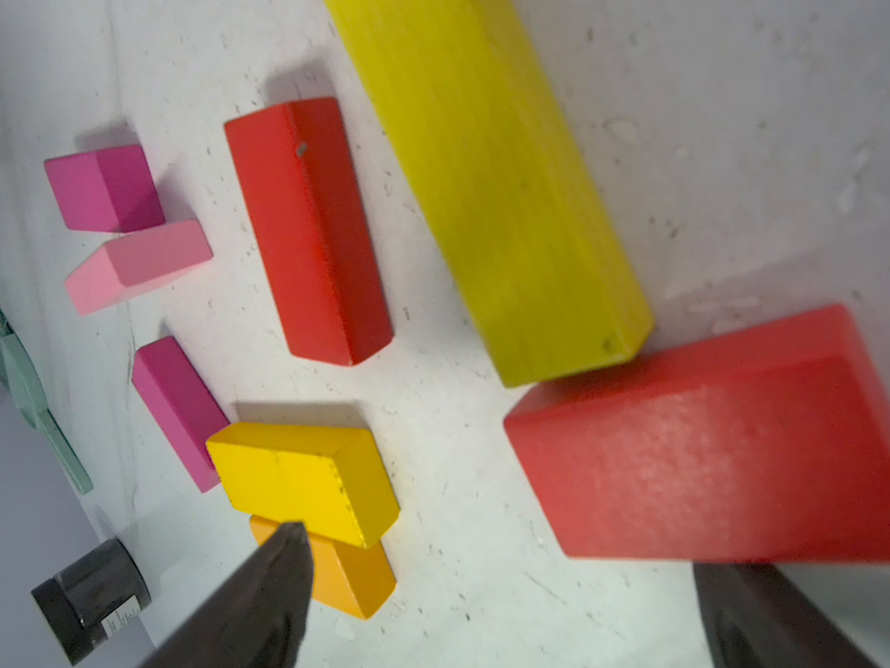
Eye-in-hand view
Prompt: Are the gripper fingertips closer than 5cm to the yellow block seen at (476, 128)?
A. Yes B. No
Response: B

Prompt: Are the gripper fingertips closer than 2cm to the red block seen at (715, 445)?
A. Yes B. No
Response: B

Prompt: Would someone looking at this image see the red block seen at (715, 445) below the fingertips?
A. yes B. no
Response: B

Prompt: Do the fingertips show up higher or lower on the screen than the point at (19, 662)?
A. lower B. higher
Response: B

